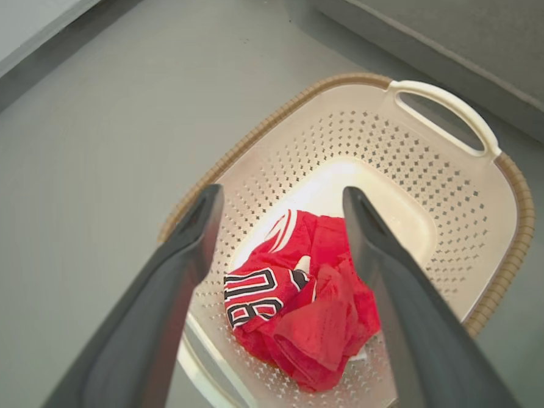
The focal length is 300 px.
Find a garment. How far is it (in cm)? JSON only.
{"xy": [324, 335], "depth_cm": 23.8}
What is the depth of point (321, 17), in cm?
52.2
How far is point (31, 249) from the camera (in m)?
0.46
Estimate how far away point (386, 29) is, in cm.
38.2
